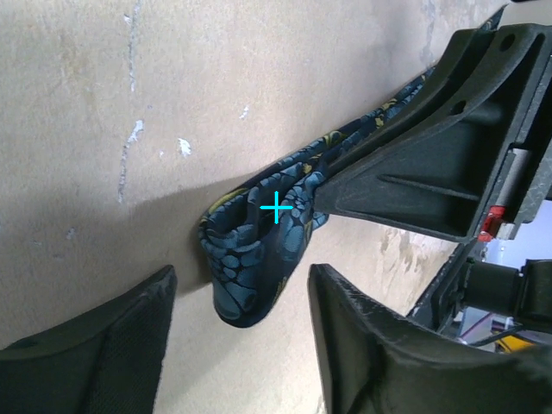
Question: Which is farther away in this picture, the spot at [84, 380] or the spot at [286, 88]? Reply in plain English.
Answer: Between the spot at [84, 380] and the spot at [286, 88], the one lying at greater depth is the spot at [286, 88].

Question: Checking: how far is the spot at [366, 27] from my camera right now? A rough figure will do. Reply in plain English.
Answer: In camera coordinates, the spot at [366, 27] has a depth of 0.24 meters.

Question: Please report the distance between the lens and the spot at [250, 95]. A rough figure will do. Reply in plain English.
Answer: The spot at [250, 95] lies at roughly 0.17 meters from the camera.

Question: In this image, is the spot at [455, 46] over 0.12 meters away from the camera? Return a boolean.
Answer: True

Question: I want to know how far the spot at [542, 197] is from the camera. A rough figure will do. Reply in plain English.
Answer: The camera is separated from the spot at [542, 197] by 0.17 meters.

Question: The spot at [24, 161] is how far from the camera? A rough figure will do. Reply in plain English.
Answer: Relative to the camera, the spot at [24, 161] sits at a depth of 0.11 meters.

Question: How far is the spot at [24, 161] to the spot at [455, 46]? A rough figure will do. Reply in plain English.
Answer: Going straight from the spot at [24, 161] to the spot at [455, 46] covers 0.20 meters.

